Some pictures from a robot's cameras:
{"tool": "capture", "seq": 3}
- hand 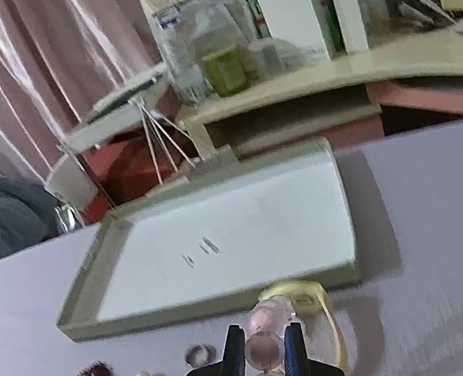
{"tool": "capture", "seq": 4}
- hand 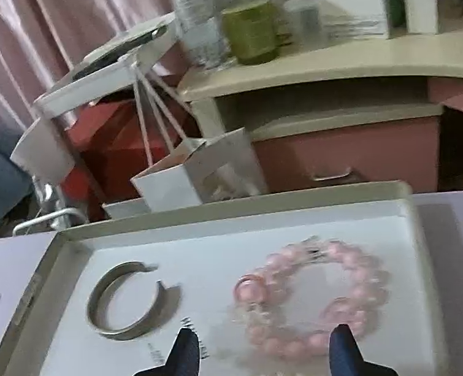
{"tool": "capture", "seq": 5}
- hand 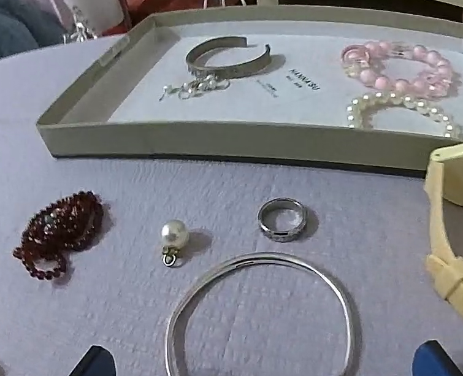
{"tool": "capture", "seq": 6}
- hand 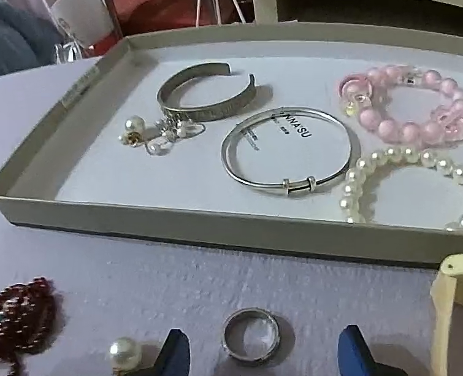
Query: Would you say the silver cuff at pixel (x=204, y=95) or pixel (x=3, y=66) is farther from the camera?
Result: pixel (x=3, y=66)
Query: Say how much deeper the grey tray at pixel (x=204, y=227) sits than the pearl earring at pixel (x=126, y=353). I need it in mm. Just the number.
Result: 24
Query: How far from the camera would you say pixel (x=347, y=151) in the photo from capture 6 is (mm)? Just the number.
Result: 191
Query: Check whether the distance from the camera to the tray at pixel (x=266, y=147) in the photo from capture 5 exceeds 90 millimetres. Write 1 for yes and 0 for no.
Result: 1
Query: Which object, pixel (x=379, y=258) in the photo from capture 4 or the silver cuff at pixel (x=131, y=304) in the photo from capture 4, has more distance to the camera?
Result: silver cuff at pixel (x=131, y=304) in the photo from capture 4
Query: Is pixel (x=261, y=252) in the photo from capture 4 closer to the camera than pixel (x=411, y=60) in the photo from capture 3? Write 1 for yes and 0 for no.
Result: 1
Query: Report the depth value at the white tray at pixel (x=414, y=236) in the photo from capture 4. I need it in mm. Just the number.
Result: 210
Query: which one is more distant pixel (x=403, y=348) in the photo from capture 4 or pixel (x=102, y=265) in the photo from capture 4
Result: pixel (x=102, y=265) in the photo from capture 4
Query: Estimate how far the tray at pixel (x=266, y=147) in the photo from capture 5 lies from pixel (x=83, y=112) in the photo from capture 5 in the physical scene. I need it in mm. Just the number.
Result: 144
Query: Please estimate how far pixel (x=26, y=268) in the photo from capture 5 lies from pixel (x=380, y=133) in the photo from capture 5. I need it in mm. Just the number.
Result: 176
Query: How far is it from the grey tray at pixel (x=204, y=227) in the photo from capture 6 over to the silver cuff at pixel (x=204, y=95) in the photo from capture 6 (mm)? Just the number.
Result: 132
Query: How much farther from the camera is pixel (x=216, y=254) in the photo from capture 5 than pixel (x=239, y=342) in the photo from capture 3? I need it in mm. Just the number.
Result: 57
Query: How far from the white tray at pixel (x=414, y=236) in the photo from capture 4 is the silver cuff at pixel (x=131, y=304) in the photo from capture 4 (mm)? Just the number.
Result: 200
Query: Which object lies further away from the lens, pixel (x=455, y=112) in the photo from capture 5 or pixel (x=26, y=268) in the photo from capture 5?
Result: pixel (x=455, y=112) in the photo from capture 5
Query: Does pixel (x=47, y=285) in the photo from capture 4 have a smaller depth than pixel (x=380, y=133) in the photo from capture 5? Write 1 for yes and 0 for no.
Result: 0
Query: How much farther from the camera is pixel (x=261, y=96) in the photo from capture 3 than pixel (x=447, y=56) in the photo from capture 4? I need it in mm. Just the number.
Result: 265
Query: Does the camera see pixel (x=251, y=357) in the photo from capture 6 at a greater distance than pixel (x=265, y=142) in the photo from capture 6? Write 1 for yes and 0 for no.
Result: 0
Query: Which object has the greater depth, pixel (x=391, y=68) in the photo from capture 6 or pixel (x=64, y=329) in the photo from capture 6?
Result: pixel (x=391, y=68) in the photo from capture 6
